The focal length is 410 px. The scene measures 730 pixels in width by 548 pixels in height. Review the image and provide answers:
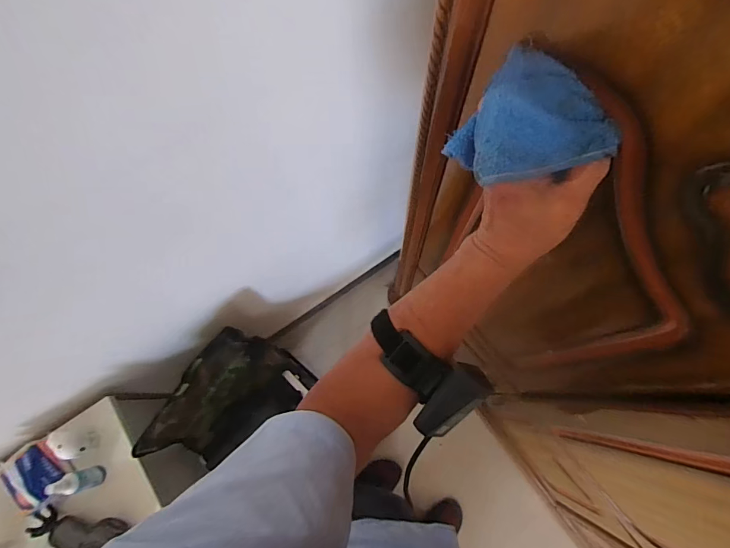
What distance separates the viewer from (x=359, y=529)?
54.9 centimetres

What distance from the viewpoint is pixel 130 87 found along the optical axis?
2.414 ft

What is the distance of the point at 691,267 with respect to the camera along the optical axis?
298 millimetres

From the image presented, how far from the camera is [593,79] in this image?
272mm

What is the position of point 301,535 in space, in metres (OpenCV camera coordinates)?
(-0.040, 0.164, 0.256)

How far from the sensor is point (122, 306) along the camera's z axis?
92.5cm

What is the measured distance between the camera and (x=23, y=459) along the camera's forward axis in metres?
0.86

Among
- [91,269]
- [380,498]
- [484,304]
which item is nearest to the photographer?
[484,304]

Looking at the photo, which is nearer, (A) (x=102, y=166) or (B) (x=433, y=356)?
(B) (x=433, y=356)

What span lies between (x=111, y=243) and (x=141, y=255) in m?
0.10

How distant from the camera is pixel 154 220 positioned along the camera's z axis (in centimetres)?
91.0

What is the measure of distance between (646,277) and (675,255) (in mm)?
43

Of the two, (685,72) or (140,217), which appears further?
(140,217)

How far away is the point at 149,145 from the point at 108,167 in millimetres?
96

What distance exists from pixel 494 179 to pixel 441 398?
186mm

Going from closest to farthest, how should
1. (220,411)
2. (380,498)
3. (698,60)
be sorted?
1. (698,60)
2. (220,411)
3. (380,498)

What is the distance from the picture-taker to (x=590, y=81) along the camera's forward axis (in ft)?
0.90

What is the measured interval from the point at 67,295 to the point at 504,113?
811 millimetres

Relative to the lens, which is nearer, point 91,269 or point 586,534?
point 91,269

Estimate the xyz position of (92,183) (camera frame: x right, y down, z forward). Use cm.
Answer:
(-49.3, -16.3, 74.1)

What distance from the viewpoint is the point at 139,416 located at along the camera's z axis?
3.288 feet

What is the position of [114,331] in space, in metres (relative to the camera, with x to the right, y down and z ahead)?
(-0.571, 0.132, 0.934)

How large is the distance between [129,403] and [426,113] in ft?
3.16
